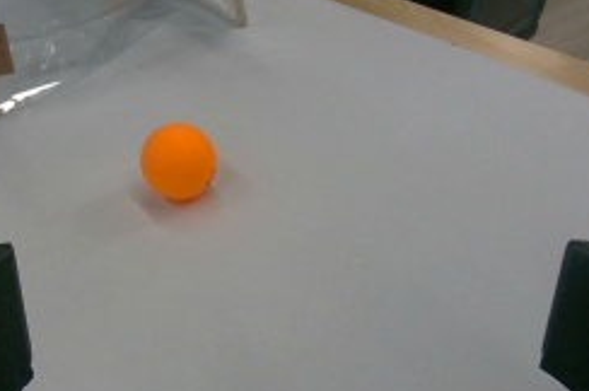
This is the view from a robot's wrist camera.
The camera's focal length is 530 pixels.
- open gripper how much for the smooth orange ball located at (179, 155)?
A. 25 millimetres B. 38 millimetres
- B.
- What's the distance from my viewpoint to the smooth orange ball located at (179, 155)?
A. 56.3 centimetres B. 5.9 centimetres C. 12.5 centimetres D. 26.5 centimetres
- D.
